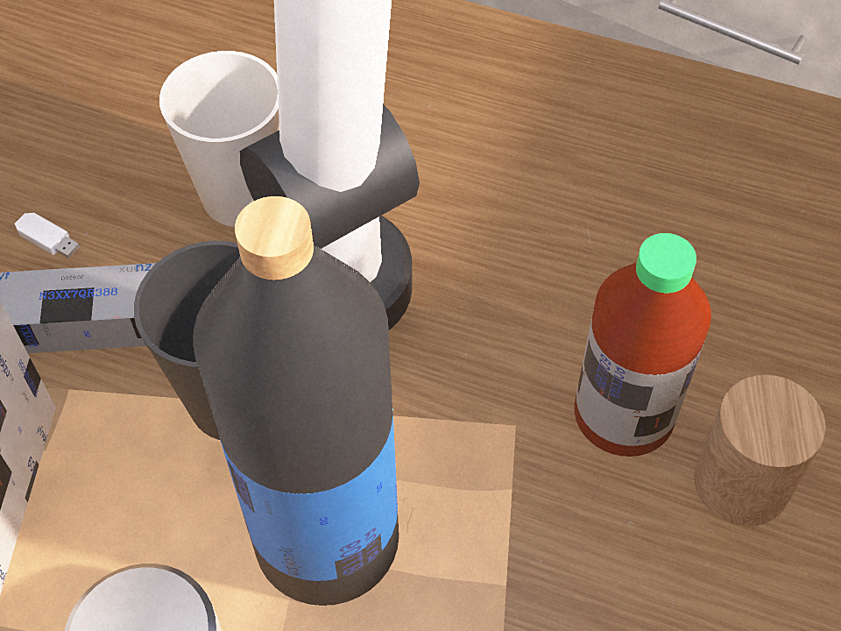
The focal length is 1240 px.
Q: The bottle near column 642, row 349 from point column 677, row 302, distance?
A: Around 0.033 m.
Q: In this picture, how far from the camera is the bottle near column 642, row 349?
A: Around 0.681 m.
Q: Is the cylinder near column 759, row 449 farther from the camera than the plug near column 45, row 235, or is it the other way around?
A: The plug.
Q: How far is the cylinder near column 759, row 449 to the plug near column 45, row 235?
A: Around 0.501 m.
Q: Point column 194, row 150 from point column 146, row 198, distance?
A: Around 0.110 m.
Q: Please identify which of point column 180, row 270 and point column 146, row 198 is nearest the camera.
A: Point column 180, row 270.
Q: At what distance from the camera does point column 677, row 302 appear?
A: Around 0.669 m.
